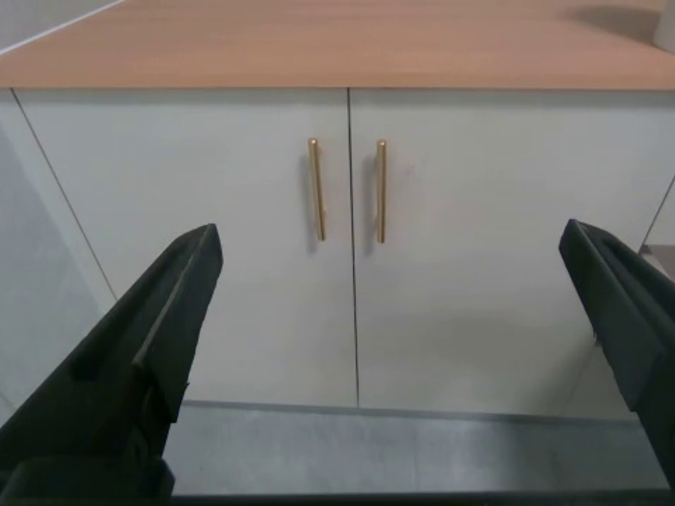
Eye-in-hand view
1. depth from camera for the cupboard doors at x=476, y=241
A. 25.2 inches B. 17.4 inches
A. 25.2 inches
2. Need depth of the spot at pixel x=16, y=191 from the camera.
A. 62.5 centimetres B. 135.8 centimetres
A. 62.5 centimetres
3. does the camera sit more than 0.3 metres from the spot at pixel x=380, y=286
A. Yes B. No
A. Yes
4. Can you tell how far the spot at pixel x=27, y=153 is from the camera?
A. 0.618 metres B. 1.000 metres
A. 0.618 metres
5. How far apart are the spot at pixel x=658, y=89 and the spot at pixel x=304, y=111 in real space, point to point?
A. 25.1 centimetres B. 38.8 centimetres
B. 38.8 centimetres
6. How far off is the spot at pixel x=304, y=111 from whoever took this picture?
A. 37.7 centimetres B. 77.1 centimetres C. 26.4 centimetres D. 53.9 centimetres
D. 53.9 centimetres
